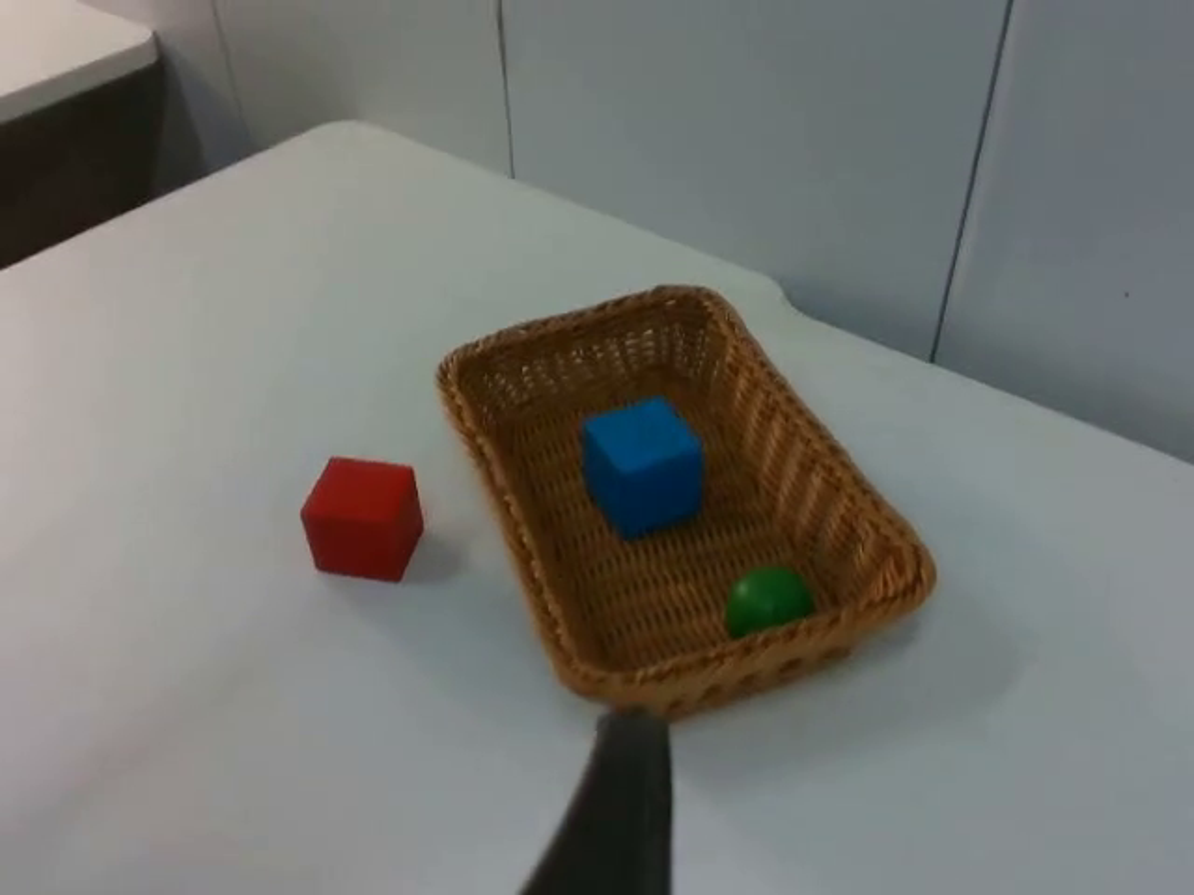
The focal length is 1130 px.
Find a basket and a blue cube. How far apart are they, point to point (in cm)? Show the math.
Basket: pixel (525, 541), depth ≈ 56.7 cm
Blue cube: pixel (644, 465), depth ≈ 59.8 cm
Offset in the image plane ≈ 7.2 cm
Depth offset = 59.8 - 56.7 = 3.1 cm
Total distance = √(offset in the image plane² + depth offset²) = √(7.2² + 3.1²) = 7.8 cm
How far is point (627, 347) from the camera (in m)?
0.725
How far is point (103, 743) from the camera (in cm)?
55.5
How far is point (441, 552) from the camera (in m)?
0.649
